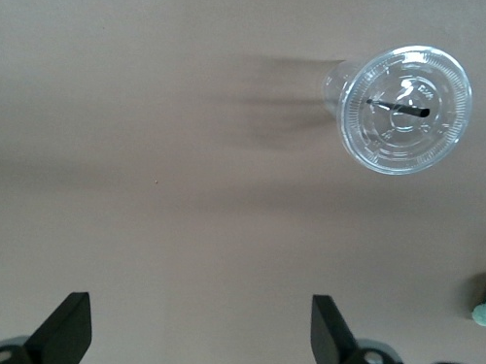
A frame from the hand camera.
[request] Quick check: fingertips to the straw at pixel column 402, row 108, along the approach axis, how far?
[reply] 12.4cm along the approach axis.
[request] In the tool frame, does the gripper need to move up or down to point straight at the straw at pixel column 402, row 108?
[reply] The gripper should go up.
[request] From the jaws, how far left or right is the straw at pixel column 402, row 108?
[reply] About 14.0cm to the right, I think.
